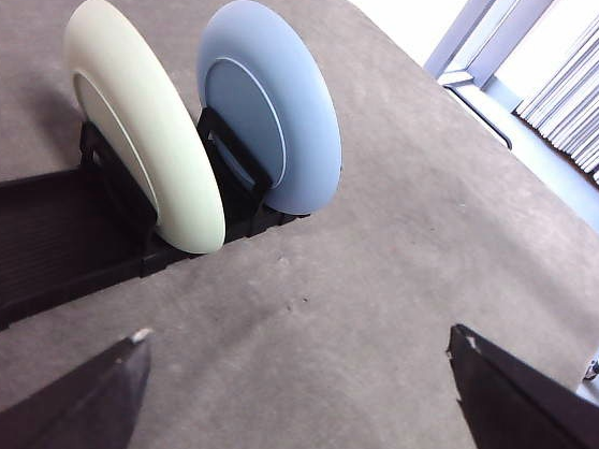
- pixel 475,262 vs pixel 13,305 closest: pixel 13,305
- range to pixel 532,381: 9.1 cm
- pixel 532,381 to pixel 79,284 dist: 34.5 cm
